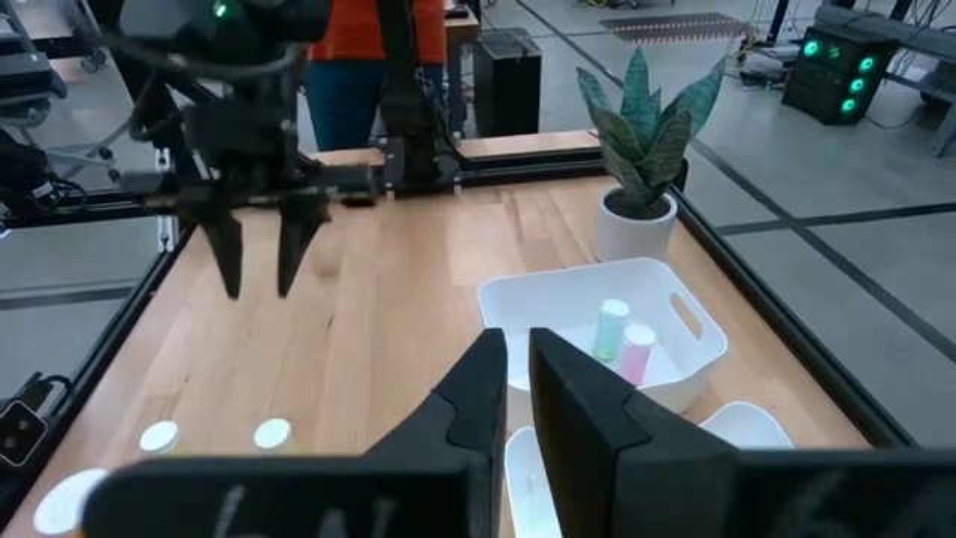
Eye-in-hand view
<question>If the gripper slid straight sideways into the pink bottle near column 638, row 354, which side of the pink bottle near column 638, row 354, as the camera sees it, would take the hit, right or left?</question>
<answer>left</answer>
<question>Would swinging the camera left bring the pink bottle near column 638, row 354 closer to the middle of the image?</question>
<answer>no</answer>
